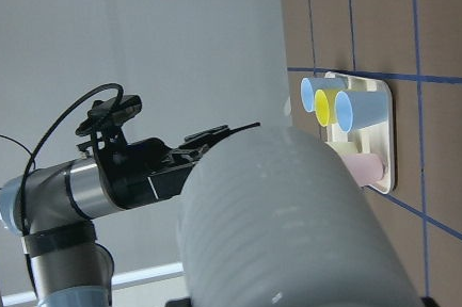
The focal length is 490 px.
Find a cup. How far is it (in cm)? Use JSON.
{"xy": [359, 110], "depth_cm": 86.9}
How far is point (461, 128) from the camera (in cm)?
70.7
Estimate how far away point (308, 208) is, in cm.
12.7
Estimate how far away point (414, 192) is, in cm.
86.3
